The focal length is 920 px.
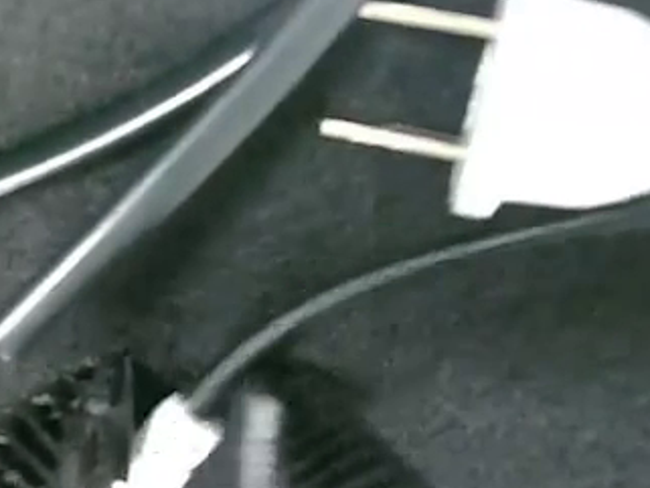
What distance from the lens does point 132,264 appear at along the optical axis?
10.2 centimetres

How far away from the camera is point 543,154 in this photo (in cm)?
10.0

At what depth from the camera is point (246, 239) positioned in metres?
0.10

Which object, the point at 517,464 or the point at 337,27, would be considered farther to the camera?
the point at 517,464

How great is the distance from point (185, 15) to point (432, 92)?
2.6cm

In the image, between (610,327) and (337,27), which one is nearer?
(337,27)

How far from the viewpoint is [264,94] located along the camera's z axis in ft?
0.30

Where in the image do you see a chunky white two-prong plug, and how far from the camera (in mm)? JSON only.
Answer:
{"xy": [596, 98], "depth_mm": 98}

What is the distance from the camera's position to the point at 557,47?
9.4cm

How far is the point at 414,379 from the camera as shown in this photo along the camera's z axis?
115mm

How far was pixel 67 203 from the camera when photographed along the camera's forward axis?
97mm

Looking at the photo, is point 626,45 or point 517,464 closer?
point 626,45

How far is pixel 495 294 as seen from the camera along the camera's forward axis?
109 mm

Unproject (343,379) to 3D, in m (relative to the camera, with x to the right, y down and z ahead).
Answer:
(0.002, 0.017, 0.114)

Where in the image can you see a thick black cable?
[169, 199]

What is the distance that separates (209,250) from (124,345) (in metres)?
0.02

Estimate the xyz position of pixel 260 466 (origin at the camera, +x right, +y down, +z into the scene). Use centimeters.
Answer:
(-0.8, 2.9, 11.8)

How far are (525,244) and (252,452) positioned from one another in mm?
43

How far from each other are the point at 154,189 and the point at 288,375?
31mm
